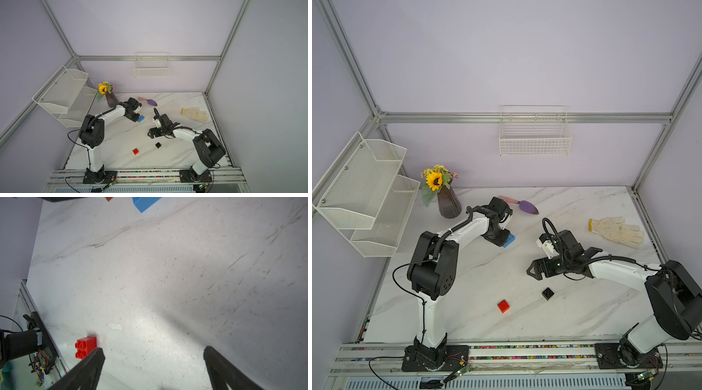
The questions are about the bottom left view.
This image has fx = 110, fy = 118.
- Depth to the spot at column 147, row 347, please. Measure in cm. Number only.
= 15.5
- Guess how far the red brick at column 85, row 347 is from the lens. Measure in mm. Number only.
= 195
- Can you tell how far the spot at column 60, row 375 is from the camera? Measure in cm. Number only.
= 27.8
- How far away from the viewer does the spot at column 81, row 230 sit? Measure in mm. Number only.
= 253
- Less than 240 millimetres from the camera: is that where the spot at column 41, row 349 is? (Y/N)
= N.
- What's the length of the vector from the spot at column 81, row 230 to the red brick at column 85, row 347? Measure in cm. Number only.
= 23.8
